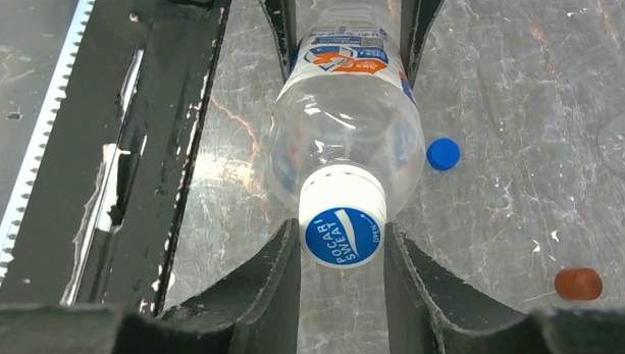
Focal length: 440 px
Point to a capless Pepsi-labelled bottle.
I don't see any capless Pepsi-labelled bottle in this image.
Where in the image do you see any cap, and how far from the camera (in cm)?
(344, 223), 13.7 cm
